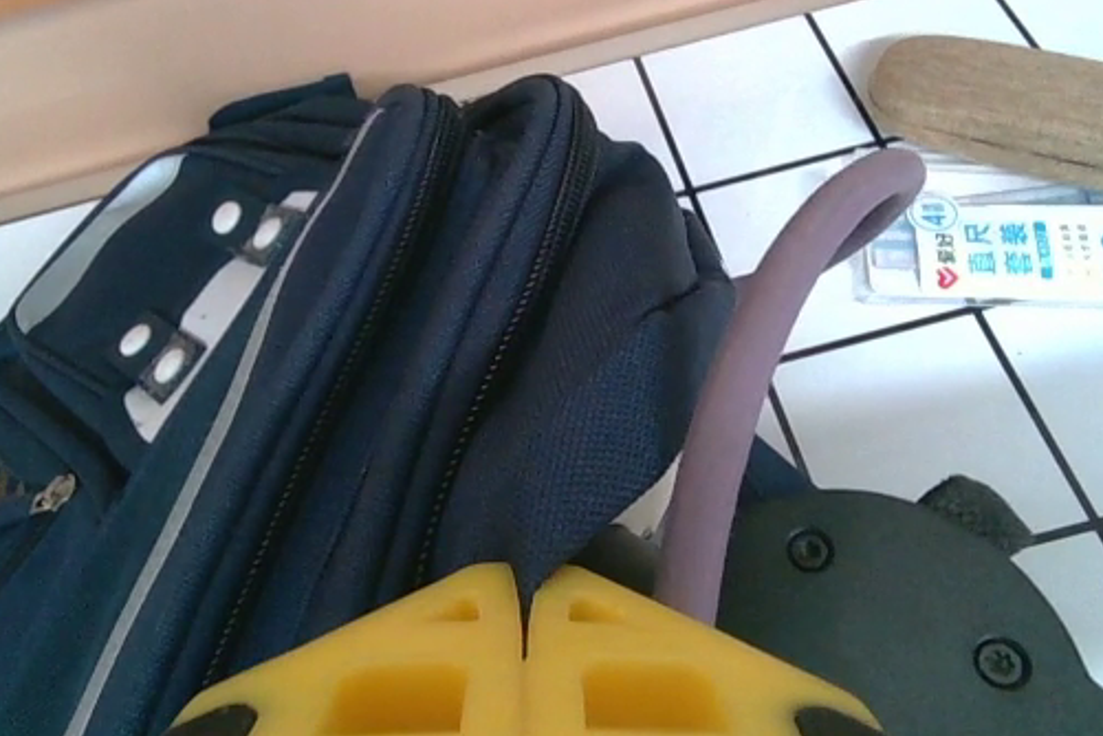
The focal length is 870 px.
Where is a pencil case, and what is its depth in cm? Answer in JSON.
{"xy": [1060, 122], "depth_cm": 38.7}
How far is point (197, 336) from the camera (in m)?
0.353
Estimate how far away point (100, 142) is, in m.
0.509
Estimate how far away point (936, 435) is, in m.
0.364
